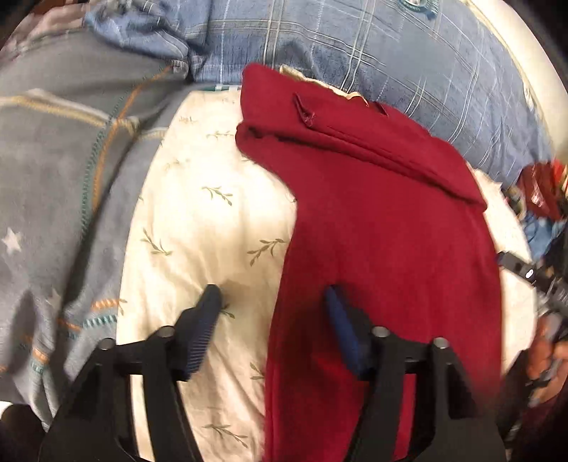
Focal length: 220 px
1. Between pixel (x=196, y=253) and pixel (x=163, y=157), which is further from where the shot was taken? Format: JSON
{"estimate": "pixel (x=163, y=157)"}
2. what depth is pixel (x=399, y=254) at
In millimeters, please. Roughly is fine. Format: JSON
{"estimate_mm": 142}
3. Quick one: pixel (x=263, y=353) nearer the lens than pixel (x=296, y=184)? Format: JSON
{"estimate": true}
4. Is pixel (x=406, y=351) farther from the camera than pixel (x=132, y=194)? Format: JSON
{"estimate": false}
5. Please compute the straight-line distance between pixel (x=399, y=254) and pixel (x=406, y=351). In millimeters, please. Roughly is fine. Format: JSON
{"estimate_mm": 93}
